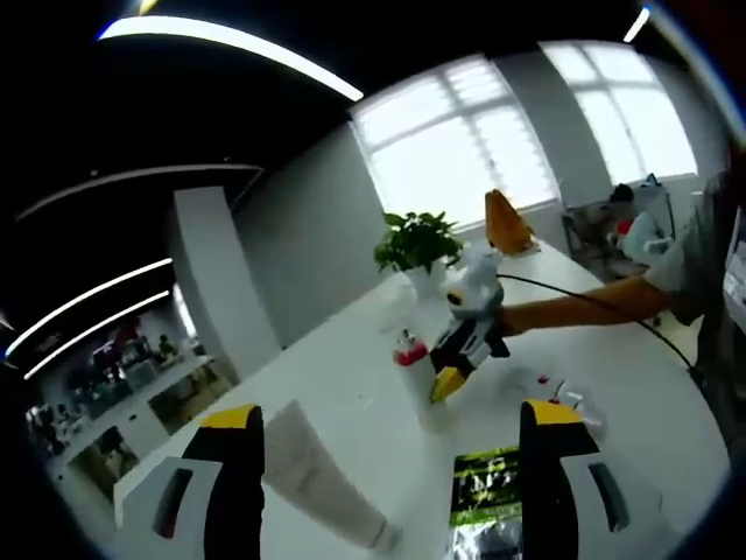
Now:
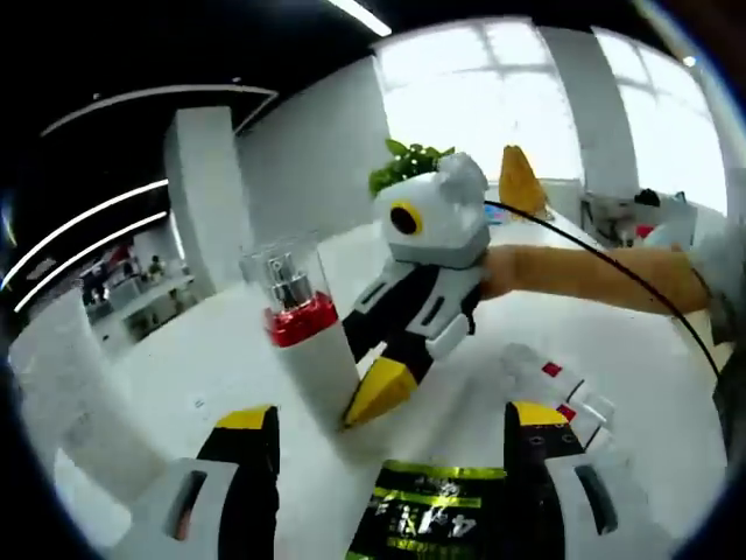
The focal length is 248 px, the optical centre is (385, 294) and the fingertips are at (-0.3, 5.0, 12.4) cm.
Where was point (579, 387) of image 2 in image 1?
[562, 385]
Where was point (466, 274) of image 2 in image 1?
[487, 321]
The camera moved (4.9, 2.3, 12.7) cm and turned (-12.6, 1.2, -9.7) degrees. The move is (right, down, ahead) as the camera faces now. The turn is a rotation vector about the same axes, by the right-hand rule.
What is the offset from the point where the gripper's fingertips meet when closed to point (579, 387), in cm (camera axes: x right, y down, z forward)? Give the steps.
In image 1: (562, 385)
Lens distortion: noticeable, but triangulation still works here
Corrected for the turn = (562, 385) rotated by (12.6, -1.2, 9.7) degrees = (531, 352)
Disparity in x = 531 - 579 = -48 px
Pixels from centre = 531 - 385 = 146 px
Depth = (focal length × move right - pixels from centre × move ahead) / disparity = (248 × 4.9 - 146 × 12.7) / (-48) = (1215.2 - 1854.2) / (-48) = -639 / (-48) = 13.3 cm
Right of the camera ≈ 14.5 cm
Down from the camera ≈ 7.0 cm
From the fingertips = (right, down, depth) - fingertips = (14.5, 7.0, 13.3) - (-0.3, 5.0, 12.4) = (14.8, 2.0, 0.9) cm
Is that point where the fingertips would close? no
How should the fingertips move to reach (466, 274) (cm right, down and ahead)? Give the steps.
In image 1: (487, 321)
Lens distortion: too large to triangulate
Depth by eye ≈ 17.4 cm
Right of the camera ≈ 5.9 cm
Down from the camera ≈ -1.4 cm
From the fingertips = (right, down, depth) - fingertips = (5.9, -1.4, 17.4) - (-0.3, 5.0, 12.4) = (6.2, -6.4, 5.0) cm
Is that point where the fingertips would close? no
